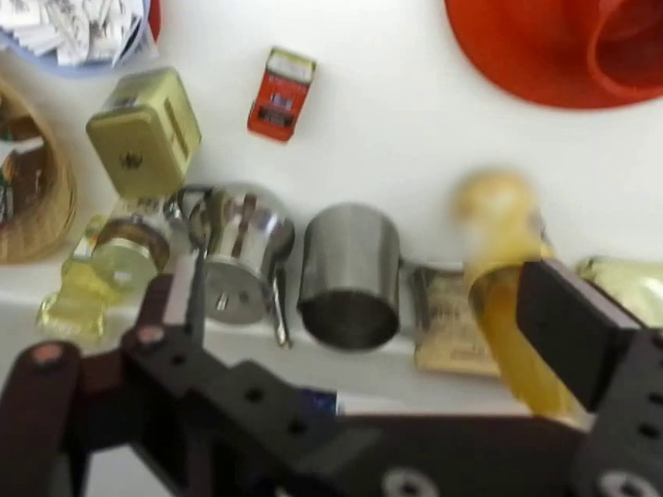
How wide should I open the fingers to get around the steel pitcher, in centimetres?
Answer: about 9.5 cm
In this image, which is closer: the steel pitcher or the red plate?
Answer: the red plate
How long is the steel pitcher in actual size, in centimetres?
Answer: about 15.5 cm
